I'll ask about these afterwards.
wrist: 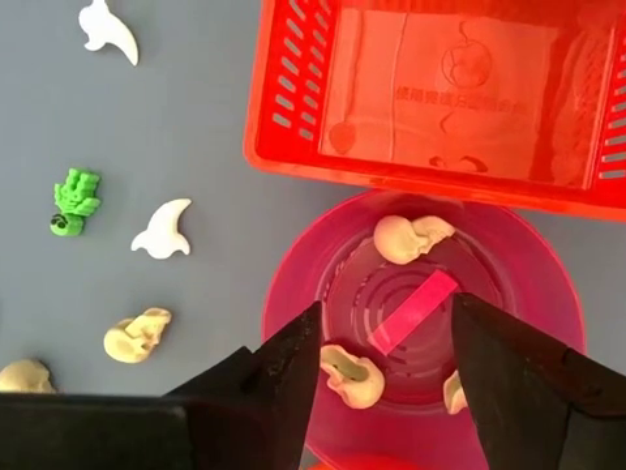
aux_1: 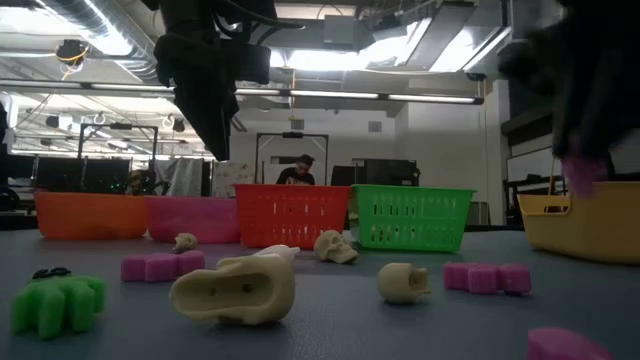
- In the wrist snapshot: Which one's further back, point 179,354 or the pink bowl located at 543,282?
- Point 179,354
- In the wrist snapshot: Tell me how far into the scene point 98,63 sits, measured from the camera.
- 22.1 centimeters
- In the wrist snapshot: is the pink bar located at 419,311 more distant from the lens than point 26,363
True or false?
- False
